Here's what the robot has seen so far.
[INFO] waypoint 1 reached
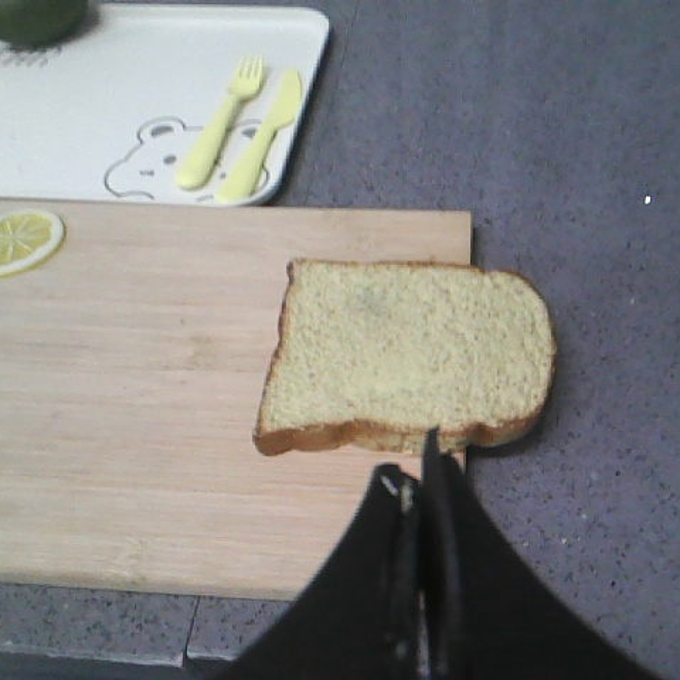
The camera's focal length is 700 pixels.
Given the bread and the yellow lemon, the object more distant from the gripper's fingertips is the yellow lemon.
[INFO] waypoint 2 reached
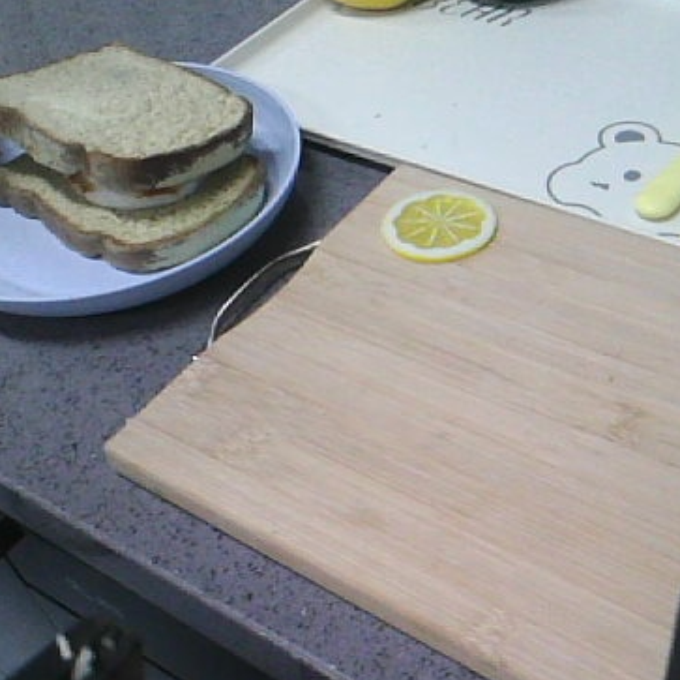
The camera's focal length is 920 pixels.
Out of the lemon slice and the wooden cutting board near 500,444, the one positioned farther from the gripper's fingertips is the lemon slice.
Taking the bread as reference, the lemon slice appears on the right side in the photo.
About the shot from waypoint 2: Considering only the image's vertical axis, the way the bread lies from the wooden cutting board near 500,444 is up.
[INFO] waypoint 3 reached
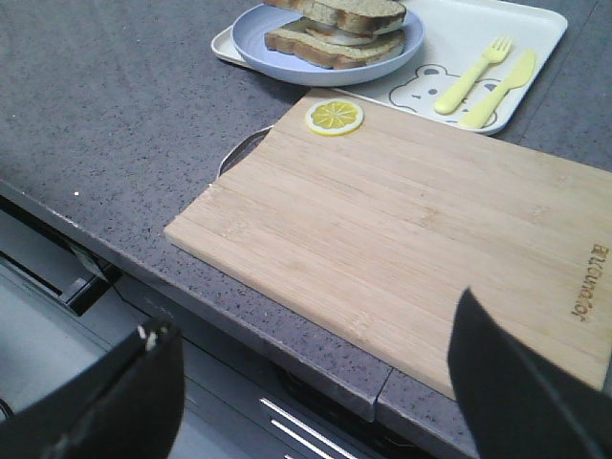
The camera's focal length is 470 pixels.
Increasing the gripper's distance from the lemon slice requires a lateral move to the left.
